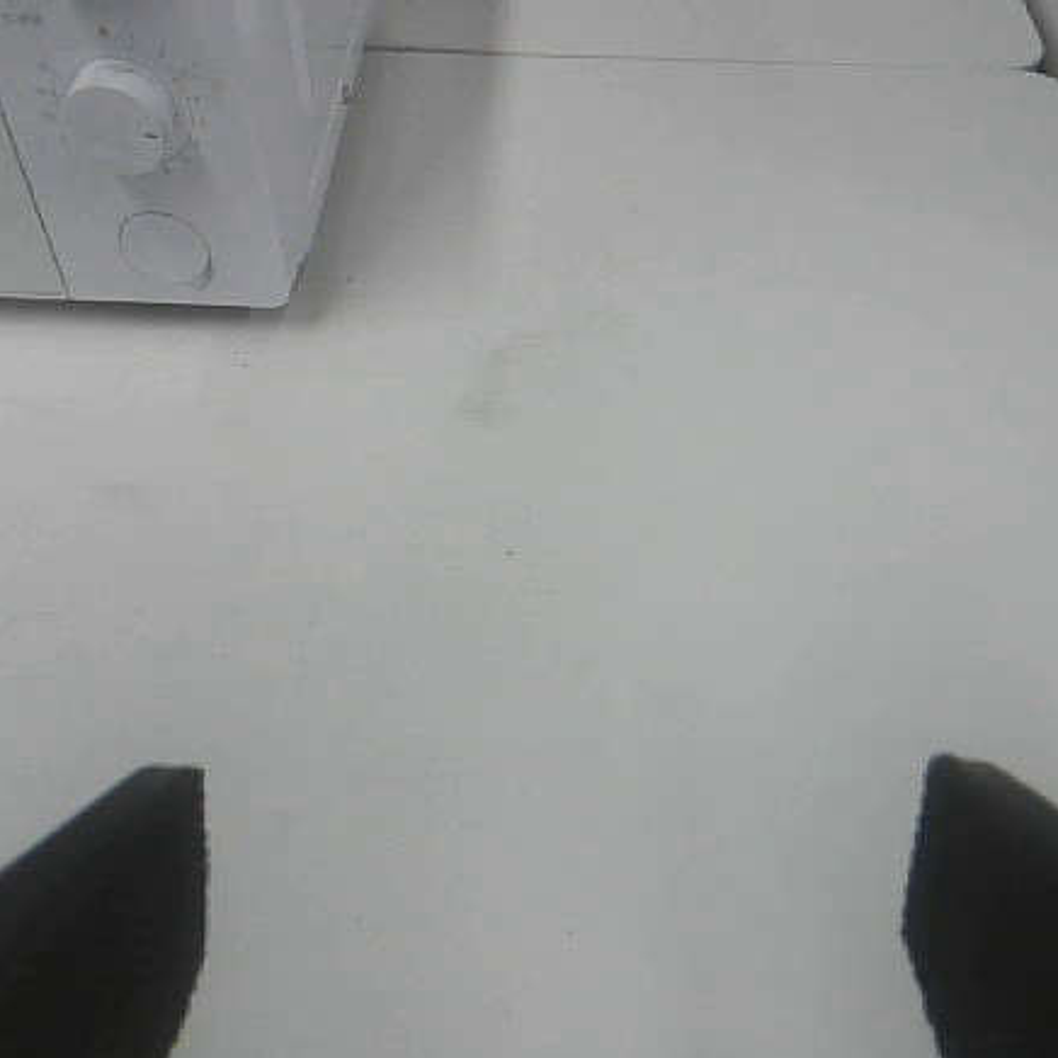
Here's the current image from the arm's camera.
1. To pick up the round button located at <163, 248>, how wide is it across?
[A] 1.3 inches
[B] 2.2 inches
A
